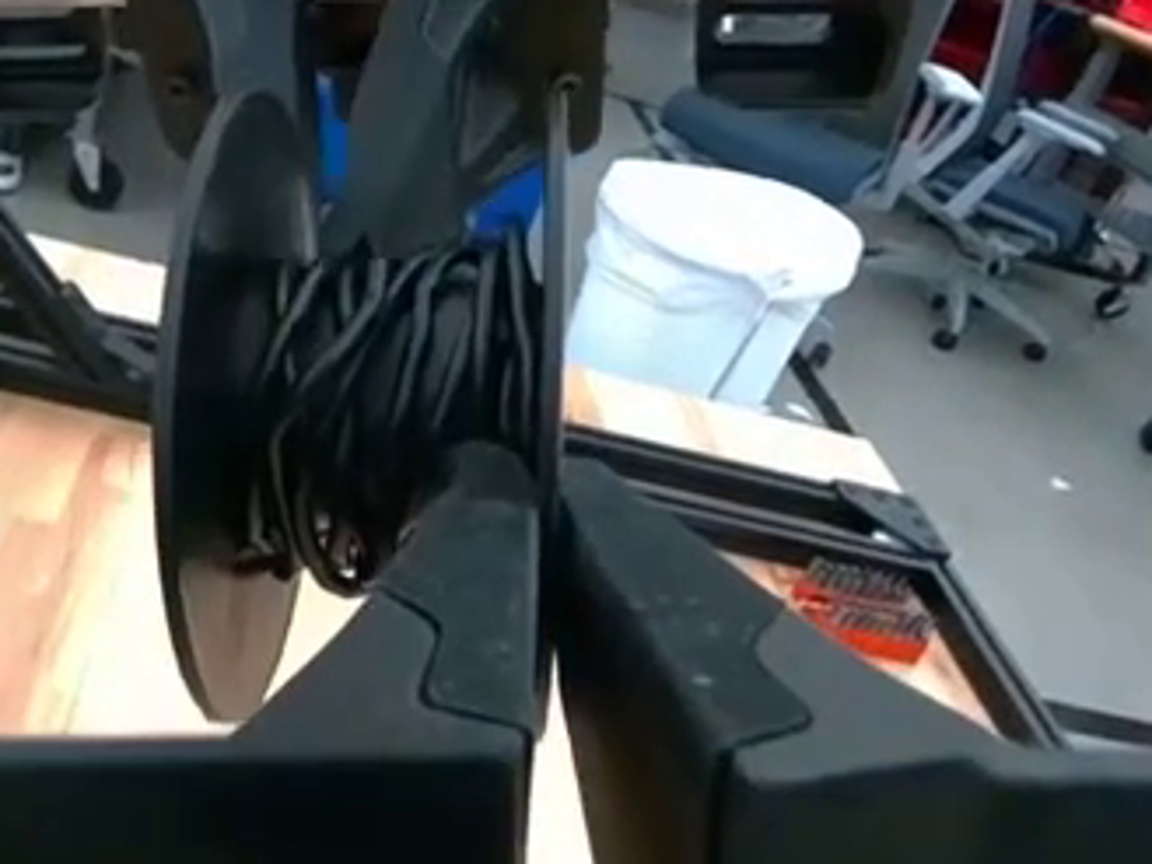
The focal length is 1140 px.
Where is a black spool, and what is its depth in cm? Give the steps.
Location: (348, 365)
Endpoints: (155, 407), (554, 407)
Apparent span = 554 - 155 = 399 px
Physical span: about 3.7 cm
Distance from the camera = focal length * physical span / apparent span = 1140 * 3.7 / 399 = 10.6 cm
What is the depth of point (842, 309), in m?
3.36
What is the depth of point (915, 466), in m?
2.59
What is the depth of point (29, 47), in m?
0.22
